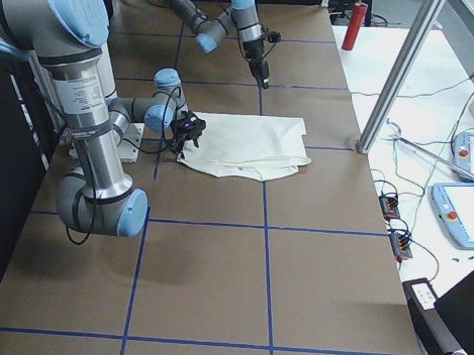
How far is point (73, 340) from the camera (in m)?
1.01
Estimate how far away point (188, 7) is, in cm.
145.9
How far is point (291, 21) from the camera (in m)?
2.04
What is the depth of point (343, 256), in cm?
116.9
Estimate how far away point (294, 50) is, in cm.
186.2
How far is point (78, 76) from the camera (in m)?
0.67
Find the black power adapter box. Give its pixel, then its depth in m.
(436, 338), 1.067 m
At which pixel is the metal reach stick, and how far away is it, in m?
(448, 161), 1.532 m
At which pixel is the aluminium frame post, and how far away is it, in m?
(429, 14), 1.020 m
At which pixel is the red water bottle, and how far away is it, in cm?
(355, 24), 196.2 cm
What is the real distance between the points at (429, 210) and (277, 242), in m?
0.66
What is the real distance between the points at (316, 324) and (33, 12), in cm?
96.1
